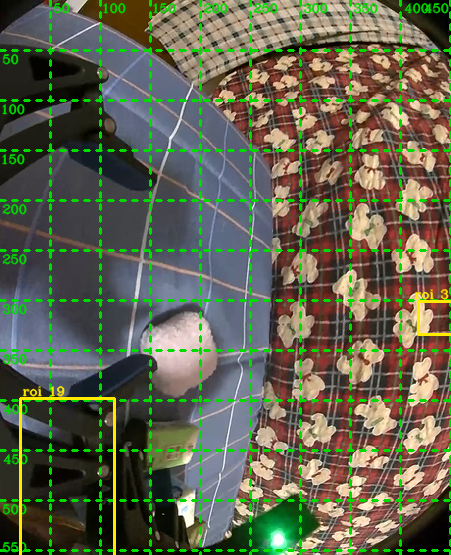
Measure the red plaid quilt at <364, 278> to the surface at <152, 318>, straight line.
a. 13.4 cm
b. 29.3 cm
b. 29.3 cm
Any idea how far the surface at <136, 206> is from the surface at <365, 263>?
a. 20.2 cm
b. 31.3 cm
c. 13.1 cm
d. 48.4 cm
b. 31.3 cm
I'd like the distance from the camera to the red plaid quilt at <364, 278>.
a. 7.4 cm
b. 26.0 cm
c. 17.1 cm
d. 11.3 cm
b. 26.0 cm
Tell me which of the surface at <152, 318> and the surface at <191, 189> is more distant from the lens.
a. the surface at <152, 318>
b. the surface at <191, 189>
b. the surface at <191, 189>
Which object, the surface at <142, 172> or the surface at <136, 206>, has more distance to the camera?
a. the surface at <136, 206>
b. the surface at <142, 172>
a. the surface at <136, 206>
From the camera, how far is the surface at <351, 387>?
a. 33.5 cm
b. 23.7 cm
b. 23.7 cm
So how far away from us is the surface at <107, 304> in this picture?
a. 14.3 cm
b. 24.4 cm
a. 14.3 cm
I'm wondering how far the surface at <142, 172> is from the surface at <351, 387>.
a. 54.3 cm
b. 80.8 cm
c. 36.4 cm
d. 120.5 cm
c. 36.4 cm
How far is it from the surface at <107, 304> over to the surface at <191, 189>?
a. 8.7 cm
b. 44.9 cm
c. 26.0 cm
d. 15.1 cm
d. 15.1 cm
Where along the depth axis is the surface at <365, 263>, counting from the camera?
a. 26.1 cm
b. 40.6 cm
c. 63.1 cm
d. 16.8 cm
a. 26.1 cm
